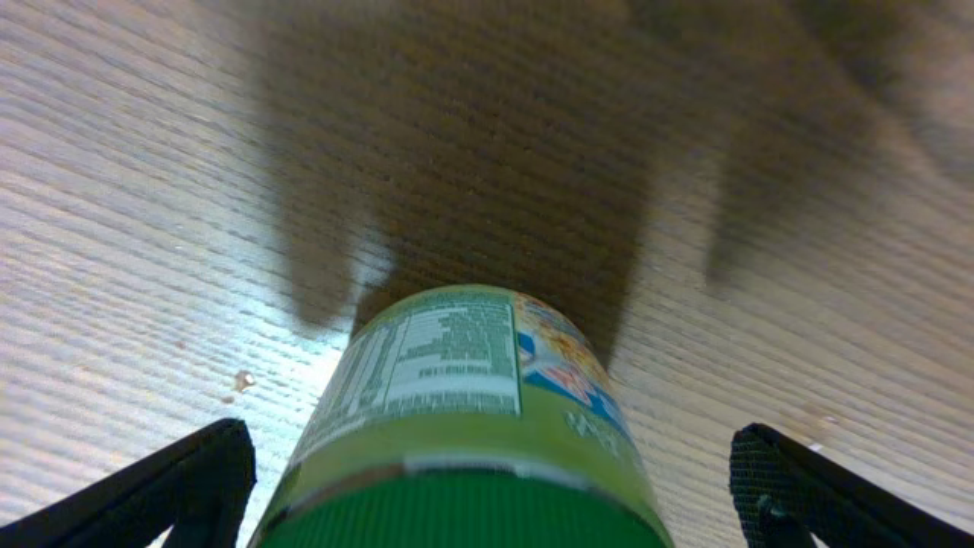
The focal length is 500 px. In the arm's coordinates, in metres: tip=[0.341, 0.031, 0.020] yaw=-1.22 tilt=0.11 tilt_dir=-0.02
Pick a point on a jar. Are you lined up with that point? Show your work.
Jar: pixel (472, 411)
Where the gripper would land: (480, 361)
Gap right in the image ≈ -0.002 m
Gap up in the image ≈ 0.023 m (measured parallel to the ground, though from here the point appears below the landing spot)
Image right, in the arm's axes = (cos(yaw), sin(yaw)) = (cos(-1.22), sin(-1.22)) = (0.344, -0.939)
Image up, in the arm's axes = (-sin(yaw), cos(yaw)) = (0.939, 0.344)
Move = gap right × image right + gap up × image up = -0.002 × (0.344, -0.939) + 0.023 × (0.939, 0.344) = (0.021, 0.010) m
Target = tip + move = (0.341, 0.031) + (0.021, 0.010) = (0.362, 0.041) m
Distance to move = √(0.021² + 0.010²) = 0.023 m
Lined up (within 0.02 m)? 0.023 ≥ 0.02, so no
